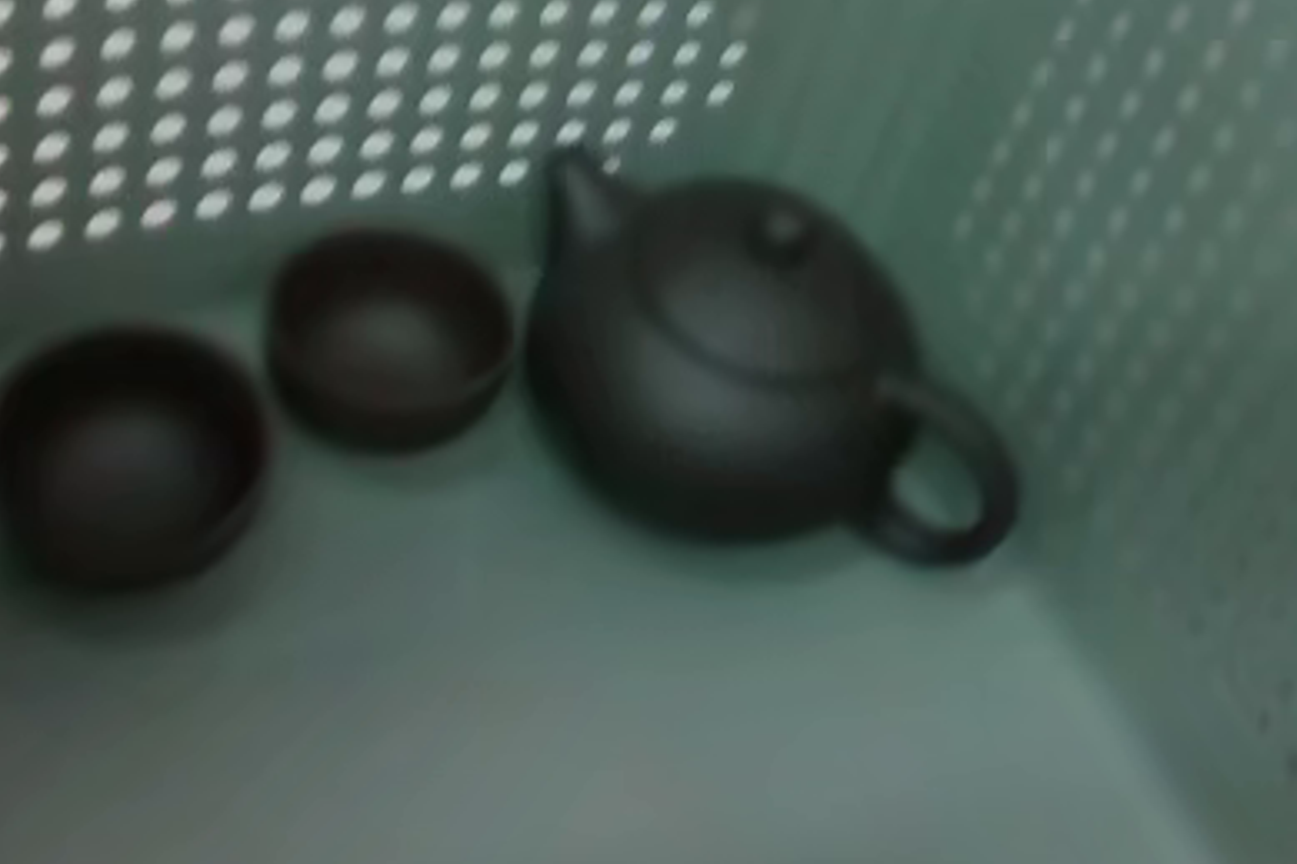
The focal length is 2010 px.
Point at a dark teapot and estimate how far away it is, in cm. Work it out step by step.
Position in the image: (725, 358)
Edges: (531, 324), (967, 404)
Apparent size = sqrt((967 - 531)^2 + (404 - 324)^2) = 443 px
Physical size: about 9.3 cm
Distance from the camera = focal length * physical size / apparent size = 2010 * 9.3 / 443 = 42.2 cm
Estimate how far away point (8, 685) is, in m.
0.352
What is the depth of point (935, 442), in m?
0.448
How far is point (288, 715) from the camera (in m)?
0.364
